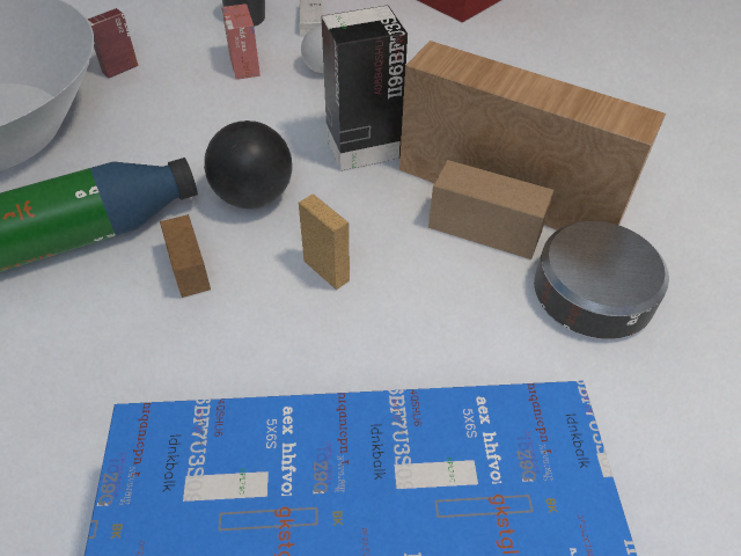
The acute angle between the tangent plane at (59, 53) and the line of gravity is 36 deg.
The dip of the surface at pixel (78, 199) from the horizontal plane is 35 deg.
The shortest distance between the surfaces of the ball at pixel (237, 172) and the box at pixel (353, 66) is 1.7 inches.
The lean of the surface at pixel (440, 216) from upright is 0 deg.
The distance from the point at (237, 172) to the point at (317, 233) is 3.2 inches.
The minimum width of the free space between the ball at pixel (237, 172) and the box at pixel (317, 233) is 1.9 inches.
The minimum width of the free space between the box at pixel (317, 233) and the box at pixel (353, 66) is 3.7 inches.
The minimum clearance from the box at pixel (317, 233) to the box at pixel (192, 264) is 2.8 inches.
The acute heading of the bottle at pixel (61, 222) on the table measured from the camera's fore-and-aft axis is 63 deg.
